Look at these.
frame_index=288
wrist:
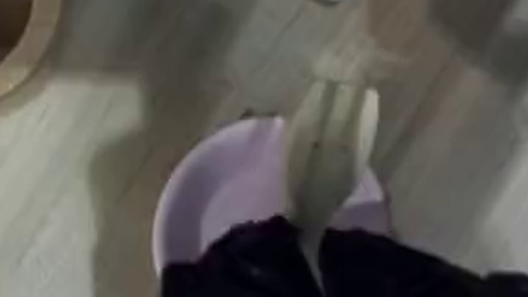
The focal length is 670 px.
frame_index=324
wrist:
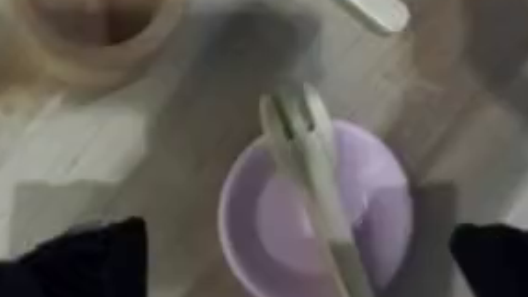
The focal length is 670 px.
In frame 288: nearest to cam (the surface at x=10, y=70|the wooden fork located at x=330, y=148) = the surface at x=10, y=70
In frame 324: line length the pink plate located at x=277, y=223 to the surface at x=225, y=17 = 0.09 m
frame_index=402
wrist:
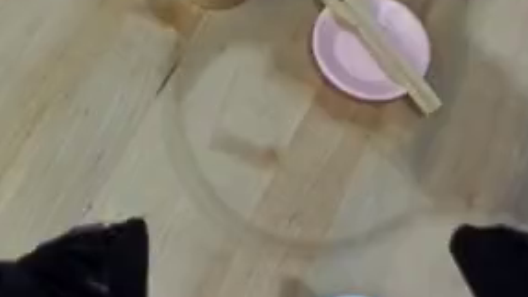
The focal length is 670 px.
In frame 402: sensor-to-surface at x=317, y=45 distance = 0.46 m
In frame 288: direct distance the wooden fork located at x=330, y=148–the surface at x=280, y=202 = 0.02 m
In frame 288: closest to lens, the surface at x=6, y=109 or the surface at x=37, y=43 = the surface at x=37, y=43
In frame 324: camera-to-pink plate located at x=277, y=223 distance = 0.27 m
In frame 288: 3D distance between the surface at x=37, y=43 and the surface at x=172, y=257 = 0.09 m
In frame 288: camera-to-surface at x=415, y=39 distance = 0.25 m
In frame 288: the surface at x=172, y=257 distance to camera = 0.21 m
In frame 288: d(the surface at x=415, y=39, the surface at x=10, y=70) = 0.15 m
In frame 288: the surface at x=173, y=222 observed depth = 0.21 m
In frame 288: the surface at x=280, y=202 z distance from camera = 0.20 m
